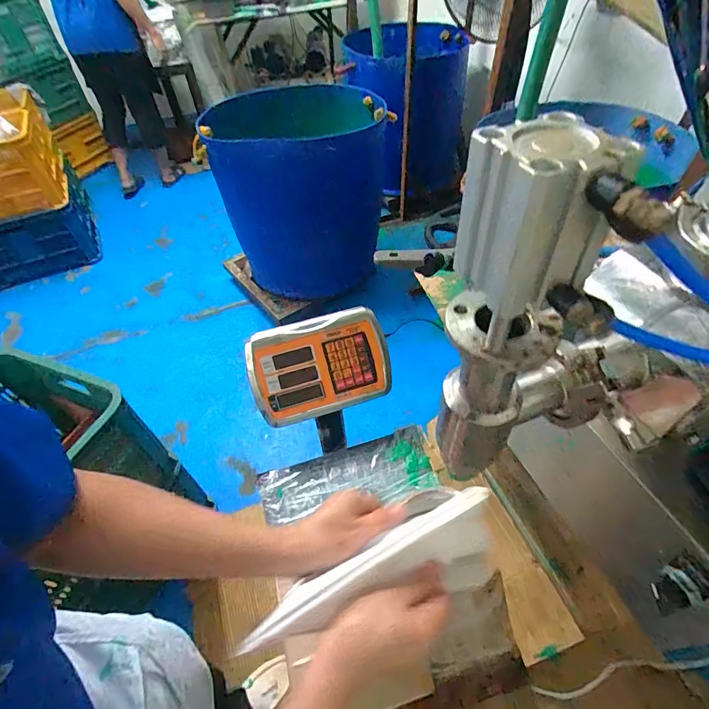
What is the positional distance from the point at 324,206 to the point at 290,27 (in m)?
1.415

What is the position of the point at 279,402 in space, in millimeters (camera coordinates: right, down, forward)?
(-131, 84, 703)

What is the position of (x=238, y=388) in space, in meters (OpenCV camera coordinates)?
(-0.438, 0.128, 1.526)

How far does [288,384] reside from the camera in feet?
2.311

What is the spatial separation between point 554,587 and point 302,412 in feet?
2.149

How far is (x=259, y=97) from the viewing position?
134.5cm

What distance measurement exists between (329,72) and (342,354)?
2.307m

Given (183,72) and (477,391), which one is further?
(183,72)

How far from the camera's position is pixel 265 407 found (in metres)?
0.697

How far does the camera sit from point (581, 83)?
58.14 inches

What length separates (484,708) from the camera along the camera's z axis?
34.11 inches

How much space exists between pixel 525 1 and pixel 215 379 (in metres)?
1.549

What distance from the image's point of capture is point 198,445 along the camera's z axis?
1.409 m

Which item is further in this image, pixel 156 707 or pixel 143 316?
pixel 143 316

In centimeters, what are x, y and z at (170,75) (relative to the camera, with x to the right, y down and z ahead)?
(-99.0, -149.8, 219.0)

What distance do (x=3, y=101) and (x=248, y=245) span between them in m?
1.372

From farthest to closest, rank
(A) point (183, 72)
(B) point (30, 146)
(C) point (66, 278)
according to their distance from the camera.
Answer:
(A) point (183, 72) → (C) point (66, 278) → (B) point (30, 146)

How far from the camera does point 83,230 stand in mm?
1808

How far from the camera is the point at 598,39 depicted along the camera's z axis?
1.361 meters

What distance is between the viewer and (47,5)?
1892mm

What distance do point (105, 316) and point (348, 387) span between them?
63.70 inches

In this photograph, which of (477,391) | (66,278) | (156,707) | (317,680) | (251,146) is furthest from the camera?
(66,278)

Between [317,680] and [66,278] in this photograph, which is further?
[66,278]
